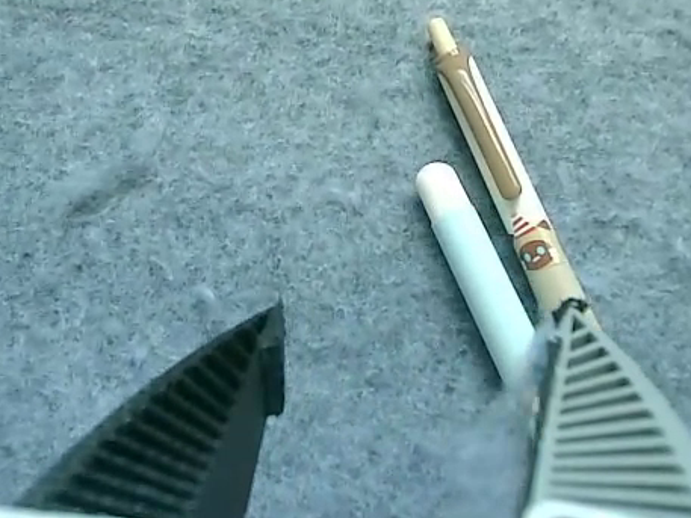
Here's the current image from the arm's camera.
<question>Tell me the distance from the camera to point (369, 456).
Options: 37.2 cm | 17.4 cm | 3.8 cm | 8.2 cm</question>
<answer>17.4 cm</answer>
<question>what's the gap in depth from point (548, 494) to point (5, 64)
Options: 1.7 cm | 3.3 cm | 13.0 cm | 6.6 cm</question>
<answer>13.0 cm</answer>
<question>Checking: how far is point (548, 494) from point (422, 154)?
Options: 17.9 cm | 12.5 cm</question>
<answer>12.5 cm</answer>
<question>Not the pixel distance, the real one: how far is point (145, 151) from point (67, 209)?
Options: 4.6 cm | 2.9 cm | 1.8 cm | 1.1 cm</question>
<answer>2.9 cm</answer>
<question>I want to know how far point (67, 209) is from the camera.
Options: 39.1 cm | 19.7 cm | 5.0 cm | 9.9 cm</question>
<answer>19.7 cm</answer>
<question>What distance is point (422, 154) from the camera at?
Options: 6.7 cm | 4.0 cm | 19.2 cm | 11.4 cm</question>
<answer>19.2 cm</answer>
<question>How far does the camera sit from point (70, 292)?
Options: 41.4 cm | 19.1 cm | 8.8 cm</question>
<answer>19.1 cm</answer>
